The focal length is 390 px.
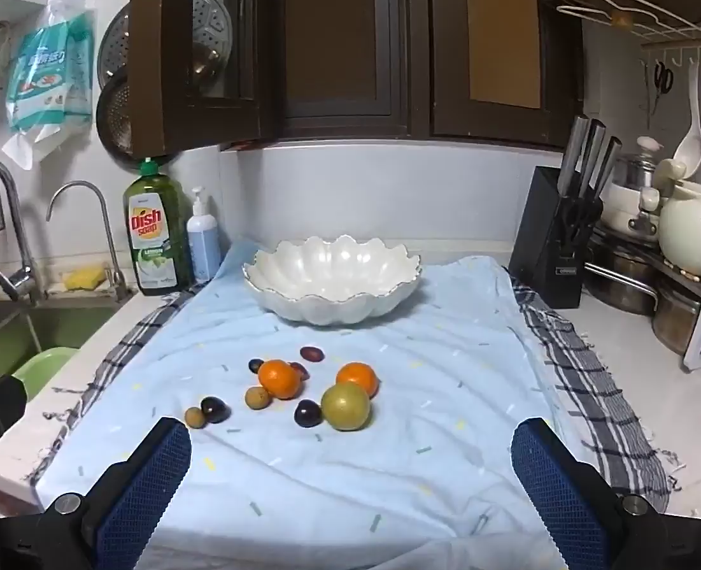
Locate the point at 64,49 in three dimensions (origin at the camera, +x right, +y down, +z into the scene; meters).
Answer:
(-0.598, -0.505, 0.550)

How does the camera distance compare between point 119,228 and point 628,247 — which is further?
point 119,228

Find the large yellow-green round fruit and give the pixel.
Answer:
(346, 406)

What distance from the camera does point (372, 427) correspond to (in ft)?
1.240

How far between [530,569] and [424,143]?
0.708 metres

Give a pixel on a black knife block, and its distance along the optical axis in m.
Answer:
(559, 241), 0.584 m

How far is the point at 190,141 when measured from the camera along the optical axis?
1.582ft

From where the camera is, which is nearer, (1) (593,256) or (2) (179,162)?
(1) (593,256)

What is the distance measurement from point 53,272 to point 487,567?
3.475ft

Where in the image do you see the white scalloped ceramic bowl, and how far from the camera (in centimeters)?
(333, 277), 72.5 centimeters

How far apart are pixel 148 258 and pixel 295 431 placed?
478 millimetres

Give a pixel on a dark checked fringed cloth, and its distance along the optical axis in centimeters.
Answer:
(594,373), 43.8 centimeters

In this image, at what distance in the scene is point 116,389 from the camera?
417mm

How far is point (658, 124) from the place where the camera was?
601 mm

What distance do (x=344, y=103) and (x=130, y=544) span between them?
34.79 inches

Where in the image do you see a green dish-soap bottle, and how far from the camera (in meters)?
(155, 233), 0.650 meters

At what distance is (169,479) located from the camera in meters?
0.090

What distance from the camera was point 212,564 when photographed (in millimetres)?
246

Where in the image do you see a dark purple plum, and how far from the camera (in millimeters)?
(215,410), 380 millimeters

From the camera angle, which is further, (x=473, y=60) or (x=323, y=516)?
(x=473, y=60)

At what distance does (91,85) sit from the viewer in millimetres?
631

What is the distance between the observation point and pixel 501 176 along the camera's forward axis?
725mm

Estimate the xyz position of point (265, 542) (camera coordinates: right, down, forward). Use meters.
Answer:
(-0.068, 0.203, 0.257)
